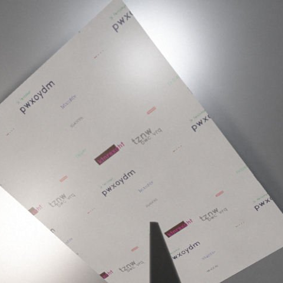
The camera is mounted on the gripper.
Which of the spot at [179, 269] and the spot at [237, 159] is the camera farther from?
The spot at [179, 269]
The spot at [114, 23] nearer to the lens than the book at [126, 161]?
Yes
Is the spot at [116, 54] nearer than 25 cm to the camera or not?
Yes
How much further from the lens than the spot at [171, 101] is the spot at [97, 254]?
Approximately 4.1 cm
